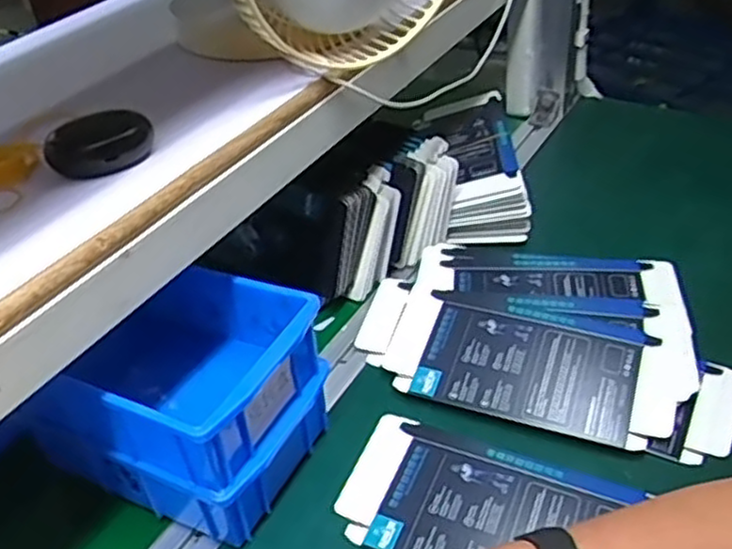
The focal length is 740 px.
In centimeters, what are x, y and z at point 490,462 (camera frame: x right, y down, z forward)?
(9.0, 13.5, 53.5)

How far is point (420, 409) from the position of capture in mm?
580

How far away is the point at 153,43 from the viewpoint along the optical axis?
62.5 centimetres

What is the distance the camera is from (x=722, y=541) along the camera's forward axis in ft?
1.311

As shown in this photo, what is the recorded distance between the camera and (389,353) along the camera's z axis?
0.629 meters

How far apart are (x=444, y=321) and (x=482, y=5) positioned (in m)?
0.341

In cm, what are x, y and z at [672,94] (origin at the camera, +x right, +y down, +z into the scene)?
(86.6, -51.0, 210.0)

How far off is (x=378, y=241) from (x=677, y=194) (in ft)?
1.158

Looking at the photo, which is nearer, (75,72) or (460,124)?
(75,72)

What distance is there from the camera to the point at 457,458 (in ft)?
1.768

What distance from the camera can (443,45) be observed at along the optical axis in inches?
27.63

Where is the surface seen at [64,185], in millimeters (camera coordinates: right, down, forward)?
(-181, -53, 445)

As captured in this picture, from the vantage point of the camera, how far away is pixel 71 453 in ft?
1.732

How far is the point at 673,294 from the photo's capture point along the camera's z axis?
63.9 centimetres

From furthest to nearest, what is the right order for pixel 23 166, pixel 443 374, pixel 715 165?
1. pixel 715 165
2. pixel 443 374
3. pixel 23 166

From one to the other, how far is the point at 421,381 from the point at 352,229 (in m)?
0.153

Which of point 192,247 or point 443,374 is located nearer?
point 192,247

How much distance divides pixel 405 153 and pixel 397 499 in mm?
331

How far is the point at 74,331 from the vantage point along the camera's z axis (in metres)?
0.404

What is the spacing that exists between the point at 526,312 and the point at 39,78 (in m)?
0.469

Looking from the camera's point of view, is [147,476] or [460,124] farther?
[460,124]

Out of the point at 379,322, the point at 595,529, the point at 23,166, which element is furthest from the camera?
the point at 379,322

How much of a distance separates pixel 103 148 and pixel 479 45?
2.125 feet
